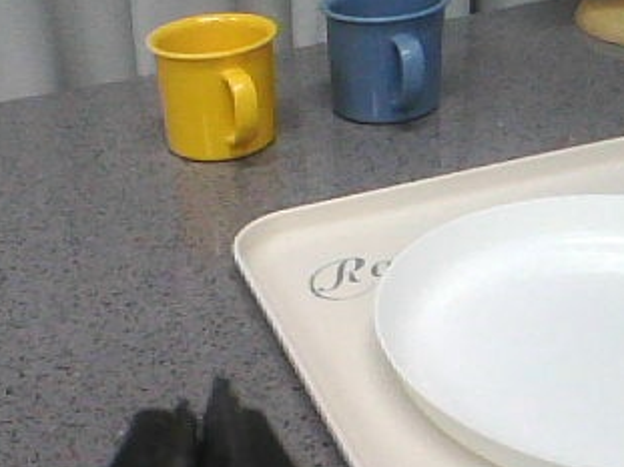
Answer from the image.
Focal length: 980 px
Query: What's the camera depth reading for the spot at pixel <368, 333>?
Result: 41.7 centimeters.
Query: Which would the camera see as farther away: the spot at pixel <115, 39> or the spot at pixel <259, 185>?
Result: The spot at pixel <115, 39>.
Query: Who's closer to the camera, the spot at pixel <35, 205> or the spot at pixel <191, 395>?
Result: The spot at pixel <191, 395>.
